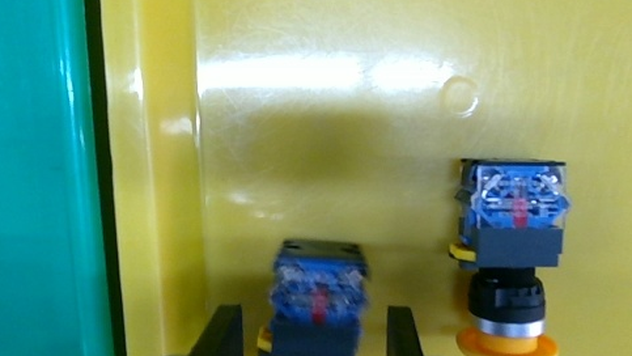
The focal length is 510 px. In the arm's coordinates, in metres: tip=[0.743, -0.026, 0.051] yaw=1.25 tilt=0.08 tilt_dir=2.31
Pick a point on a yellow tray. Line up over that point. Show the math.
Yellow tray: at (342, 17)
Going straight down, the gripper lands at: (317, 319)
Gap right in the picture ≈ 0.011 m
Gap up in the picture ≈ 0.111 m
Picture right, in the arm's axes = (cos(yaw), sin(yaw)) = (cos(1.25), sin(1.25)) = (0.315, 0.949)
Picture up, in the arm's axes = (-sin(yaw), cos(yaw)) = (-0.949, 0.315)
Move = gap right × picture right + gap up × picture up = 0.011 × (0.315, 0.949) + 0.111 × (-0.949, 0.315) = (-0.102, 0.045) m
New position = tip + move = (0.743, -0.026) + (-0.102, 0.045) = (0.641, 0.019) m
Distance to move = √((-0.102)² + 0.045²) = 0.111 m
Lined up already (within 0.02 m)? 0.111 ≥ 0.02, so no
